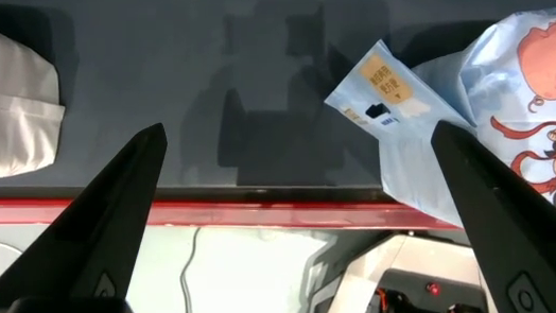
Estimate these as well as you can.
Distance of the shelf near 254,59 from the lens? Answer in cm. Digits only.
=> 22.0
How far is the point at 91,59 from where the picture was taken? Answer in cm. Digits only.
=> 22.4
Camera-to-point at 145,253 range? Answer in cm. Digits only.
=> 108.7
